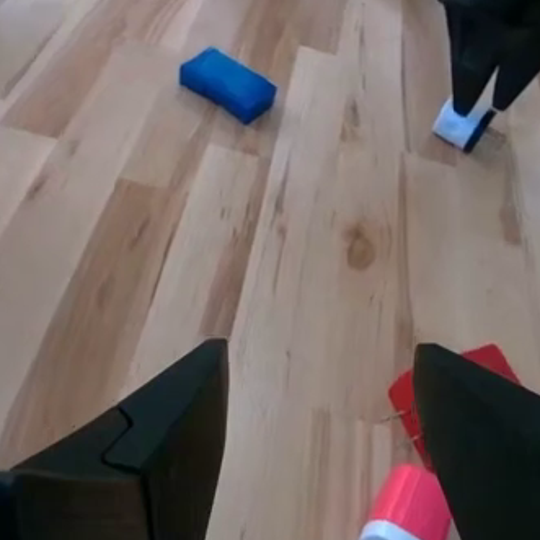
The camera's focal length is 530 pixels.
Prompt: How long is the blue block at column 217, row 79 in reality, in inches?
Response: 2.5 inches

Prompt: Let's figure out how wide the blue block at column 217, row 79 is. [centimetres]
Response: 3.3 centimetres

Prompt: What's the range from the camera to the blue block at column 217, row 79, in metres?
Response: 0.363 metres

